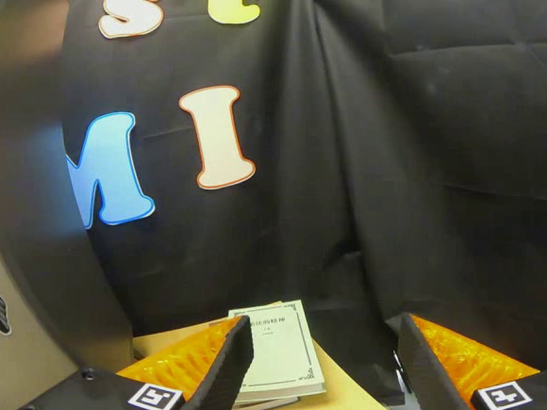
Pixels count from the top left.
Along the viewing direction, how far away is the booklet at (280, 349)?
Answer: 0.46 meters.
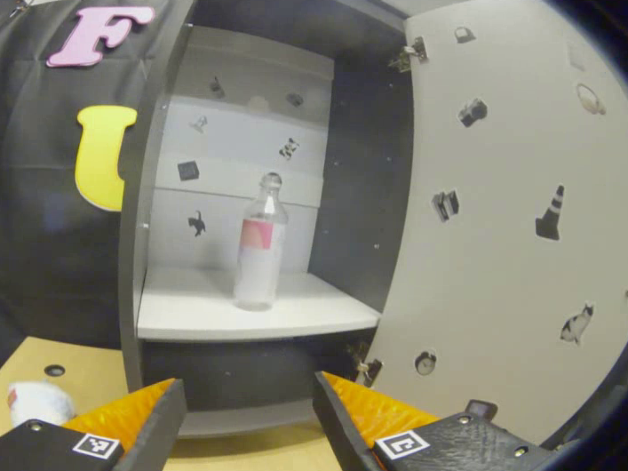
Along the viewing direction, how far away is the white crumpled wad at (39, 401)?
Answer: 0.22 meters.
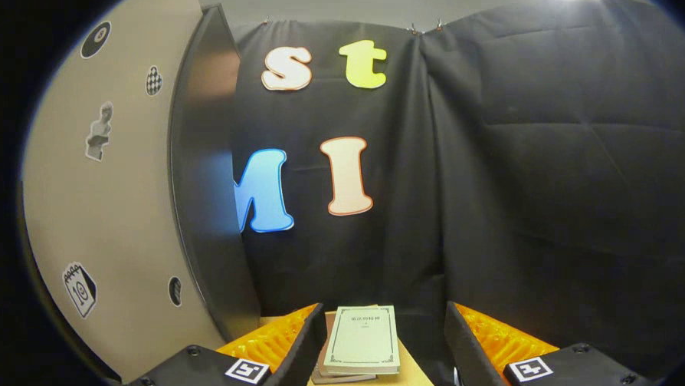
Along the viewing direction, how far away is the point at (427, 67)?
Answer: 0.90 meters.
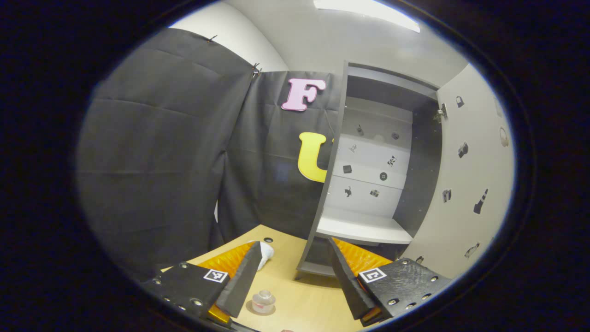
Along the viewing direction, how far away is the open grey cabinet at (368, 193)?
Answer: 0.64 meters.
